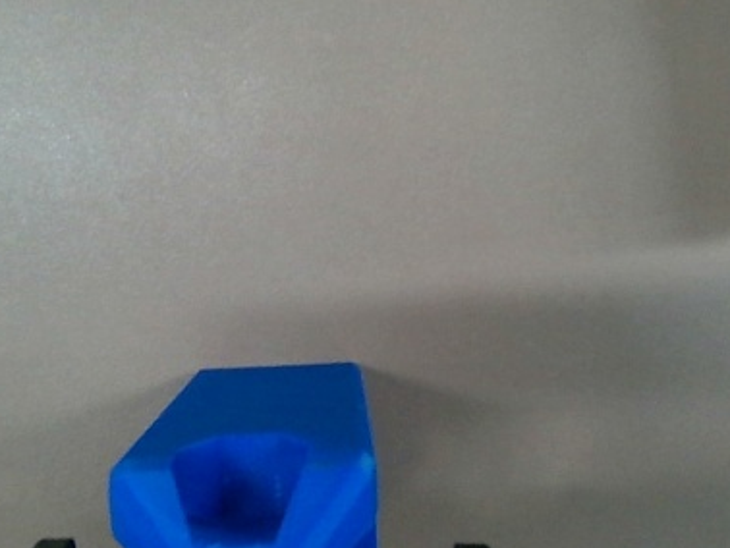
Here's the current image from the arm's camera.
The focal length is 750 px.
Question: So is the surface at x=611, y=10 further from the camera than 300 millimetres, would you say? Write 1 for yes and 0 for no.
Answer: 0

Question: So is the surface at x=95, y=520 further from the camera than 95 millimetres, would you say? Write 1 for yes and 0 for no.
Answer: 1

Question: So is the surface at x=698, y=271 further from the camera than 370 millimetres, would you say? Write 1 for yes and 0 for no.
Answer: 0

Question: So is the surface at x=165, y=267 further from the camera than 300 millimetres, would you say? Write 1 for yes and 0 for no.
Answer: 0

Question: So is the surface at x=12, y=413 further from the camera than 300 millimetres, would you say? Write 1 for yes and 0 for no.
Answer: 0

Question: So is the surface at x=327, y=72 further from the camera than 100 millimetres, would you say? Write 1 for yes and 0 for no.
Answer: 1

